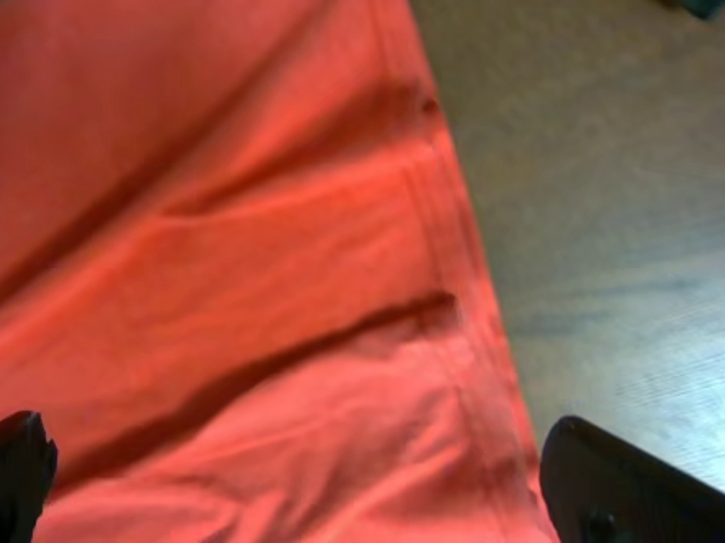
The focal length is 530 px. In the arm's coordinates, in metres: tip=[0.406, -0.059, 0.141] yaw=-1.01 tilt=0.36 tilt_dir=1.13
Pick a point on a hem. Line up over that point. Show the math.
Hem: pixel (447, 234)
Spot straight below the gripper: (362, 285)
Offset right in the picture ≈ 0.036 m
Offset up in the picture ≈ 0.023 m
Picture right, in the arm's axes = (cos(yaw), sin(yaw)) = (cos(-1.01), sin(-1.01)) = (0.532, -0.847)
Picture up, in the arm's axes = (-sin(yaw), cos(yaw)) = (0.847, 0.532)
Move = offset right × picture right + offset up × picture up = 0.036 × (0.532, -0.847) + 0.023 × (0.847, 0.532) = (0.039, -0.018) m
Goal = tip + move = (0.406, -0.059) + (0.039, -0.018) = (0.445, -0.077) m
Distance to move = √(0.039² + (-0.018)²) = 0.043 m
Lined up before the move (within 0.02 m)? 0.043 ≥ 0.02, so no
